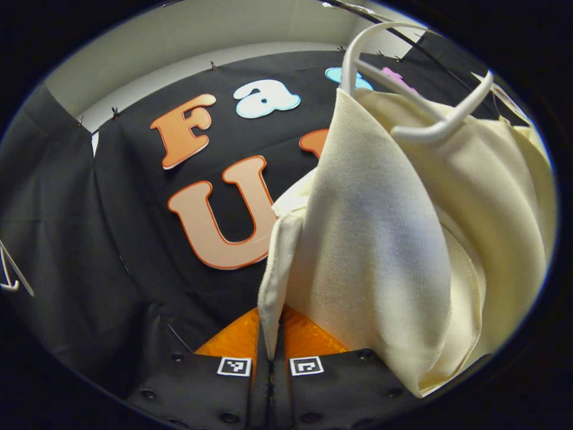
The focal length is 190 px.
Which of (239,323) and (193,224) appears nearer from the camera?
(239,323)

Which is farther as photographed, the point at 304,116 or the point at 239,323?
the point at 304,116

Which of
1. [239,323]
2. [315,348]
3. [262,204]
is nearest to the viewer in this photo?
[315,348]

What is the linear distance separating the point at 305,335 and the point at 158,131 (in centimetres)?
80.7

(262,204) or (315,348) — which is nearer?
(315,348)

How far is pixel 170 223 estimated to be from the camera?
1.645 ft

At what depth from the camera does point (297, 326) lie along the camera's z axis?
0.106m

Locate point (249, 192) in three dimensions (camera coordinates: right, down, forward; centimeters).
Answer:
(-9.6, -6.7, 49.2)

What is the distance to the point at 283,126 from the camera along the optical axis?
0.542 m

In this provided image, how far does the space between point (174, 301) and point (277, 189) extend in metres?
0.513

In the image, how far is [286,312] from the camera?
0.124 metres

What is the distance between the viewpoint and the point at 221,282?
1.583ft

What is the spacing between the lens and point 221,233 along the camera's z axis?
488 mm

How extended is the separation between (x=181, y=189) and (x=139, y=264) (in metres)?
0.316

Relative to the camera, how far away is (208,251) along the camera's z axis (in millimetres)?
483

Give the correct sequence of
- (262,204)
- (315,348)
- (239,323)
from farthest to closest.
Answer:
(262,204), (239,323), (315,348)

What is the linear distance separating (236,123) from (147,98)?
0.614 meters

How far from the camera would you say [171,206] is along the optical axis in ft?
1.639

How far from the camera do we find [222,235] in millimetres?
487

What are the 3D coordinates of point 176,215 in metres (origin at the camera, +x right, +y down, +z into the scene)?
(-0.325, 0.002, 0.498)

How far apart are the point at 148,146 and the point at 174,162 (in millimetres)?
180

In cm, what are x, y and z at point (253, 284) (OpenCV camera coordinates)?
(-8.6, 21.1, 47.4)

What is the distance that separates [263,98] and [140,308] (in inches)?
35.70
